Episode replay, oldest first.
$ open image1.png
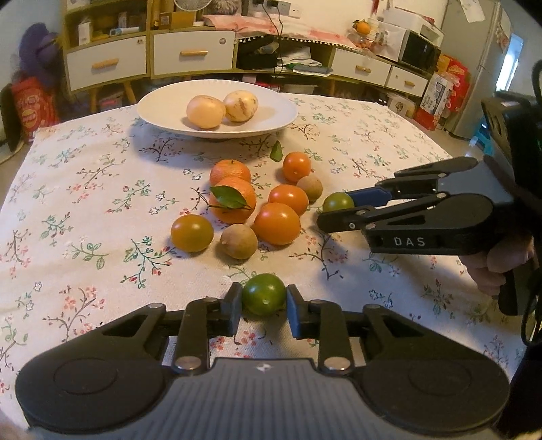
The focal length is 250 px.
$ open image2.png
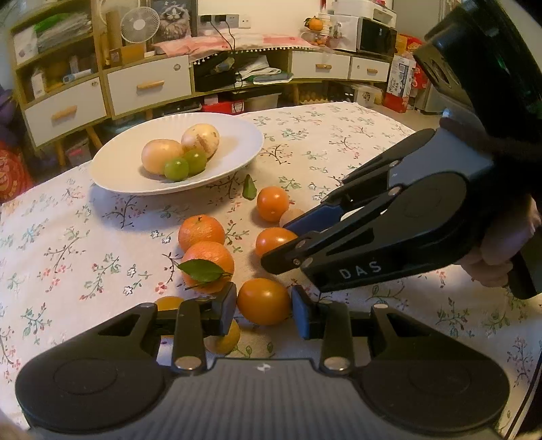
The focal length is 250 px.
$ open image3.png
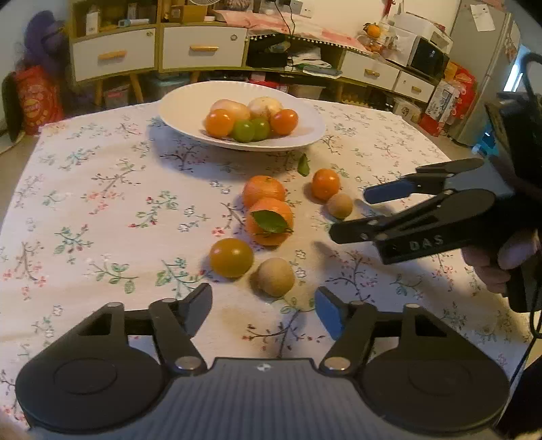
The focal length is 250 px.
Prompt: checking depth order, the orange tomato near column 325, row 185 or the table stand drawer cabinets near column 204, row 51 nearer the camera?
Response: The orange tomato is nearer.

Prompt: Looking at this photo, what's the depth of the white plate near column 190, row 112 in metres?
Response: Roughly 0.293 m.

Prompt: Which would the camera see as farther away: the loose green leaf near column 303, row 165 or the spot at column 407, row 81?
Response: My answer is the spot at column 407, row 81.

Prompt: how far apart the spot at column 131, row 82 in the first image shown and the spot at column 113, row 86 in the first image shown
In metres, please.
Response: I'd say 0.088 m.

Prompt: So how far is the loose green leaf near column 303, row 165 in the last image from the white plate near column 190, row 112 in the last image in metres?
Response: About 0.162 m.

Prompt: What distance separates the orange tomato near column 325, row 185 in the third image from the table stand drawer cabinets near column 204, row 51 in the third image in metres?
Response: roughly 0.992 m

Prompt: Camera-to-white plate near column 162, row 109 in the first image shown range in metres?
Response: Depth: 0.293 m.

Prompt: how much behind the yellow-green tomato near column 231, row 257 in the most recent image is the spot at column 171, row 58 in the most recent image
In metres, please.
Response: Approximately 0.652 m.

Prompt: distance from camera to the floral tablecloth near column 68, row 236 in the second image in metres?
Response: The floral tablecloth near column 68, row 236 in the second image sits about 0.210 m away.

